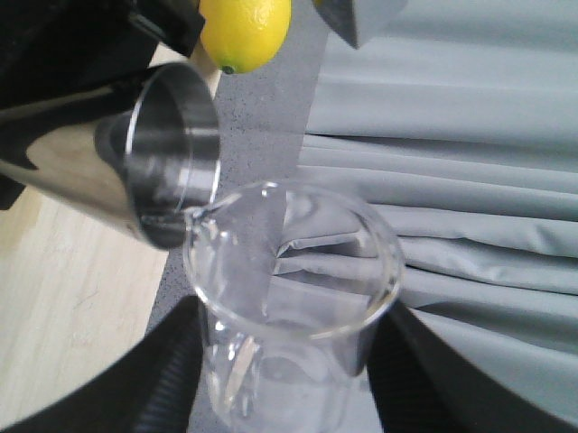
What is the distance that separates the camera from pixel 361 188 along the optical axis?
657mm

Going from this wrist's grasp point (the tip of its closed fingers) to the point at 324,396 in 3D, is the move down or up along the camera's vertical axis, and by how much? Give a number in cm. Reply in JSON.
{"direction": "down", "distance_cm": 1.9}

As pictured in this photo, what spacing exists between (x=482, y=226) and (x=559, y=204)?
9.7 cm

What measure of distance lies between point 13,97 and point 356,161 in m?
0.562

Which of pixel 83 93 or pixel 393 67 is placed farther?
pixel 393 67

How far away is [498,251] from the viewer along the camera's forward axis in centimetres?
59.2

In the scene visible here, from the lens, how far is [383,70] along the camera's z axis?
72.0 cm

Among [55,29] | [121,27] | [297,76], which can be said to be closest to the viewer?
[55,29]

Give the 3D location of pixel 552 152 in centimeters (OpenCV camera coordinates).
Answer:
(37.1, -7.7, 63.7)

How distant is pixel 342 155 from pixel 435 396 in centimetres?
61.8

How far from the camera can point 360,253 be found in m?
0.159

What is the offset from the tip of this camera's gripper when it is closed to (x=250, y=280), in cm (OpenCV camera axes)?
(-1.4, -0.8, 2.3)

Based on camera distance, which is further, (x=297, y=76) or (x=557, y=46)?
(x=557, y=46)

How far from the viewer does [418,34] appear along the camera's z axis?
736 mm

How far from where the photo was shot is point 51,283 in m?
0.237

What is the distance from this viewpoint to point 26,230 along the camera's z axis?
0.217m

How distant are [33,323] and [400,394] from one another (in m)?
0.206

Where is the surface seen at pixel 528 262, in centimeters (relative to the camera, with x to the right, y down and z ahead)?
(30.9, 7.2, 58.3)

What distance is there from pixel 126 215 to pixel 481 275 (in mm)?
542

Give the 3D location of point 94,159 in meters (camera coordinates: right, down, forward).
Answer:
(-0.053, -0.013, 0.119)

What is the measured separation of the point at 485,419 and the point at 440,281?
548 mm

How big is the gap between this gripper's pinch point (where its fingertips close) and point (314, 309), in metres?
0.033

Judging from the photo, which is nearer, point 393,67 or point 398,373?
point 398,373

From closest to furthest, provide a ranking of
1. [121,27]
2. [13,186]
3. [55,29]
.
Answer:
1. [55,29]
2. [121,27]
3. [13,186]

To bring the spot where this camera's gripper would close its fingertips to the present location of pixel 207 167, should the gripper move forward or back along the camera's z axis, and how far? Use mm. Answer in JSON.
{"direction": "forward", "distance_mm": 34}

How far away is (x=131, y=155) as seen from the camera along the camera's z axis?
0.113m

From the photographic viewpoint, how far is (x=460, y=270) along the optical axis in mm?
577
